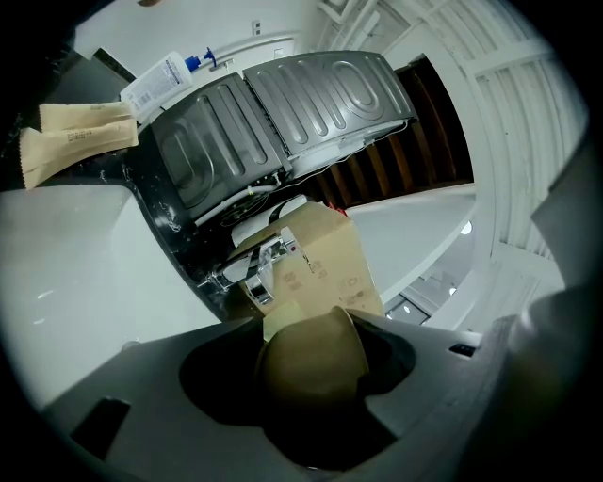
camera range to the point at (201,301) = 0.191 metres
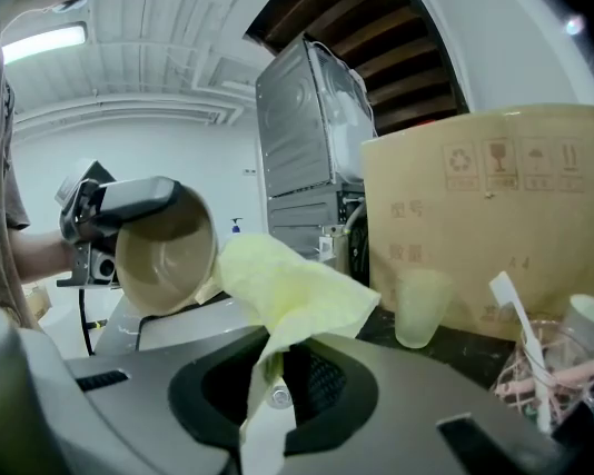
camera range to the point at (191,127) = 1.811 metres
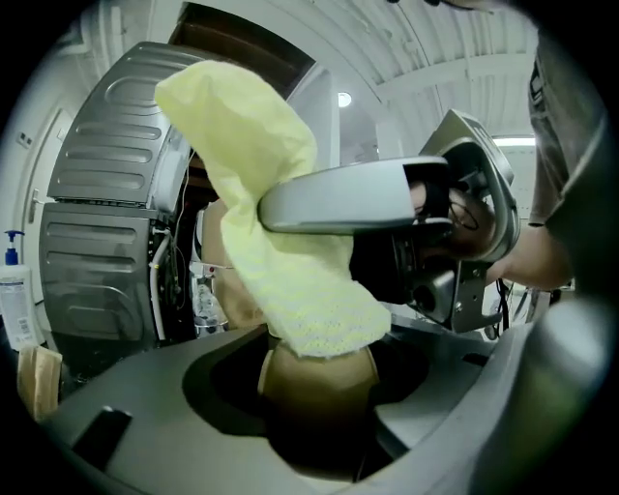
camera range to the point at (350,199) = 0.072 metres
